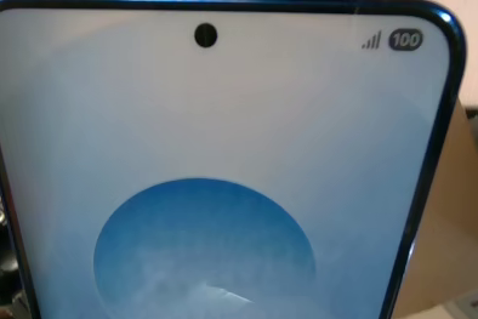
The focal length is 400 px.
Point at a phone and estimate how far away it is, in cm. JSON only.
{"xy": [215, 129], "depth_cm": 7.0}
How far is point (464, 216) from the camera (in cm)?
88.2
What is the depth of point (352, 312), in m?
0.084
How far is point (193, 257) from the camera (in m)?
0.081
